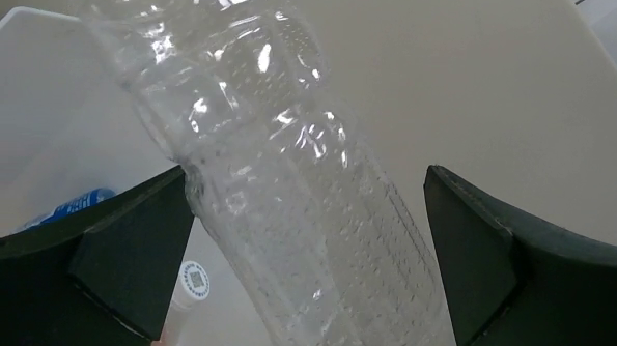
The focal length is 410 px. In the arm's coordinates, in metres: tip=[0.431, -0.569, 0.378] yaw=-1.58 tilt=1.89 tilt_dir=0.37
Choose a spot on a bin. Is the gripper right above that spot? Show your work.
Bin: at (58, 108)
Spot straight below the gripper: (284, 192)
Error right in the picture ≈ -0.098 m
Error up in the picture ≈ 0.107 m
Picture right, in the arm's axes = (cos(yaw), sin(yaw)) = (cos(-1.58), sin(-1.58)) = (-0.009, -1.000)
Picture up, in the arm's axes = (-sin(yaw), cos(yaw)) = (1.000, -0.009)
Move = error right × picture right + error up × picture up = -0.098 × (-0.009, -1.000) + 0.107 × (1.000, -0.009) = (0.108, 0.097) m
New position = tip + move = (0.431, -0.569) + (0.108, 0.097) = (0.539, -0.472) m
Length of the move = √(0.108² + 0.097²) = 0.145 m
Lined up (within 0.02 m)? 0.145 ≥ 0.02, so no
